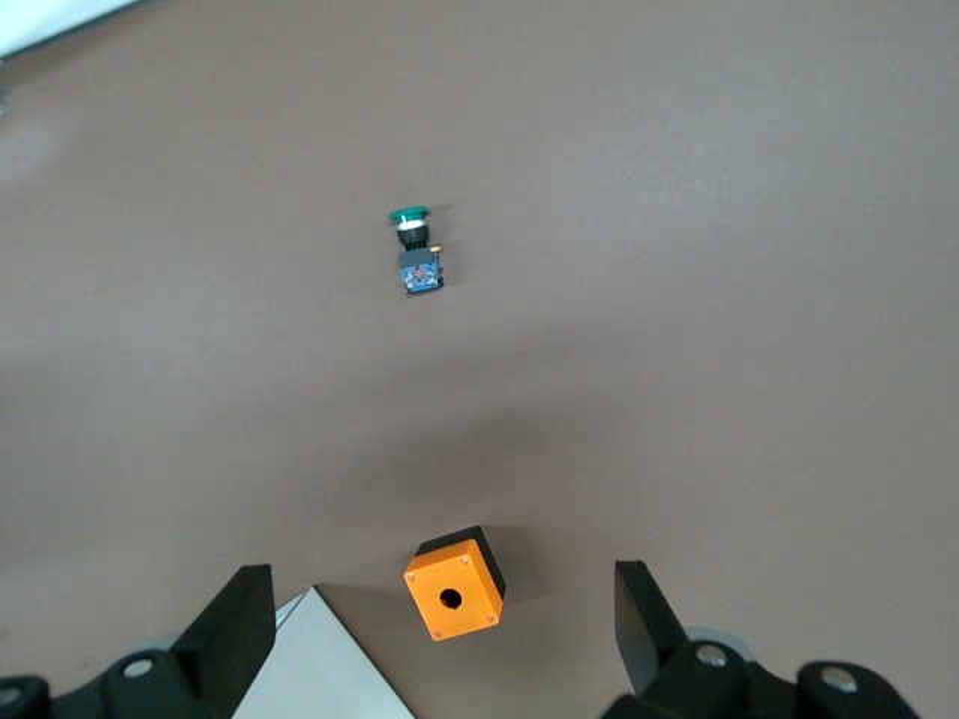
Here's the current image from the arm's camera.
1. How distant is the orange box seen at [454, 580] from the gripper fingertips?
About 0.42 meters.
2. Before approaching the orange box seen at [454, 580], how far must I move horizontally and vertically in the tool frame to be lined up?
Left by 0.01 meters; down by 0.20 meters.
